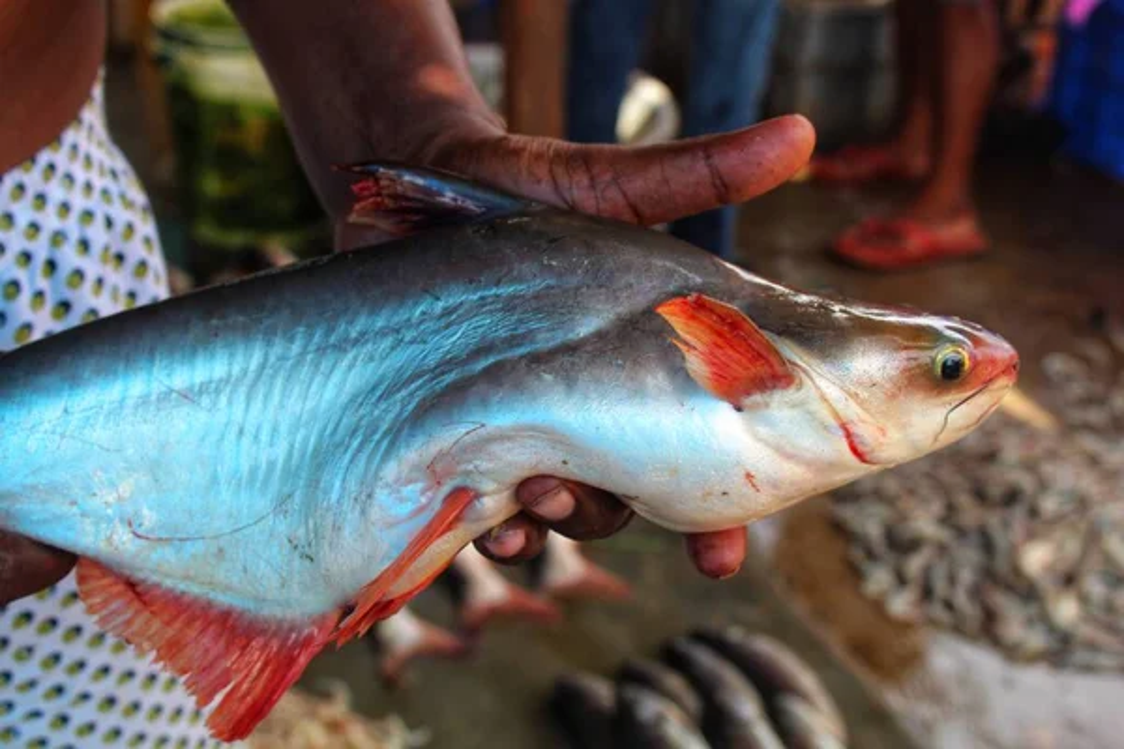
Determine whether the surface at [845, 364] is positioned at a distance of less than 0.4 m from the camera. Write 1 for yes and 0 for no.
0
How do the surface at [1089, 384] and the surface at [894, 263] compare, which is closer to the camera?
surface at [1089, 384]
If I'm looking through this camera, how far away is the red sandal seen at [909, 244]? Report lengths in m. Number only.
2.31
